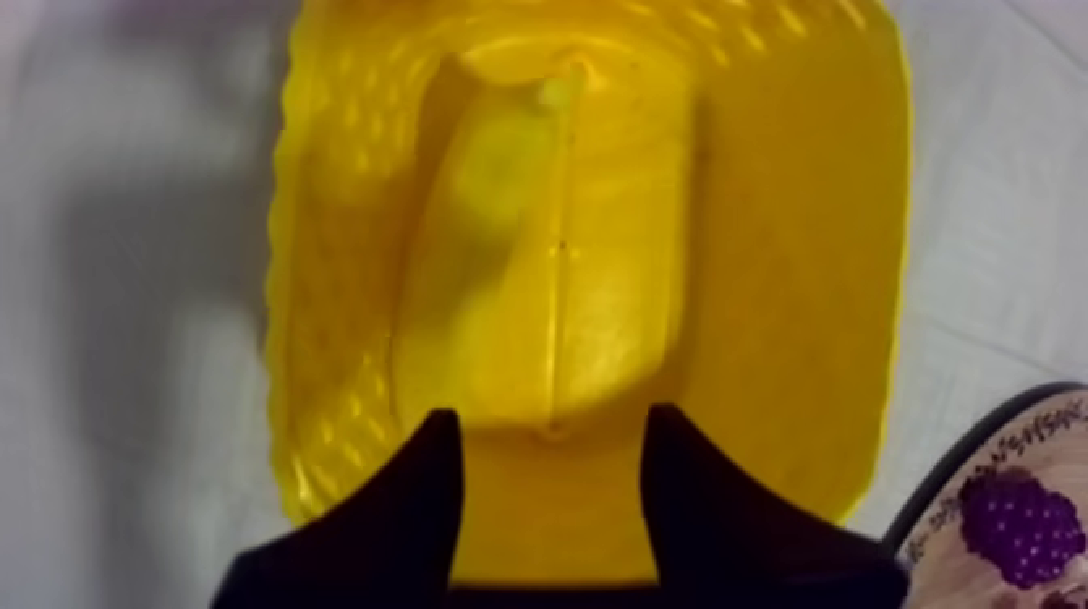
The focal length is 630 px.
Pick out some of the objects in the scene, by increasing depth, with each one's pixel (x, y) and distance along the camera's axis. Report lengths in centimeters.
yellow plastic basket: [549, 224]; 27.3 cm
plate with purple berry: [1001, 520]; 28.8 cm

